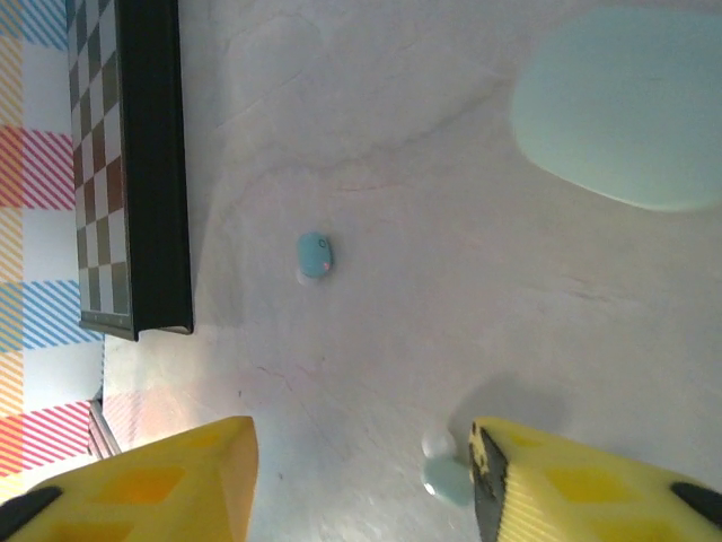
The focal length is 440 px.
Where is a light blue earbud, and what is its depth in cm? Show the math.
Position in the image: (314, 255)
Edges: (313, 231), (316, 278)
Apparent size = sqrt((316 - 313)^2 + (278 - 231)^2) = 47 px
Physical size: about 2.2 cm
Distance from the camera = focal length * physical size / apparent size = 440 * 2.2 / 47 = 20.6 cm
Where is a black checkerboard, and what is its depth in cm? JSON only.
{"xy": [135, 169], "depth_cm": 32.1}
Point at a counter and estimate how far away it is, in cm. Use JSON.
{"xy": [451, 283], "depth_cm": 16.7}
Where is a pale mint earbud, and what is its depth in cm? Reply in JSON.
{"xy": [449, 475], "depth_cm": 15.8}
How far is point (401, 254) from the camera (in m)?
0.185
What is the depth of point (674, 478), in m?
0.064
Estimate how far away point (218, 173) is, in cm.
30.3
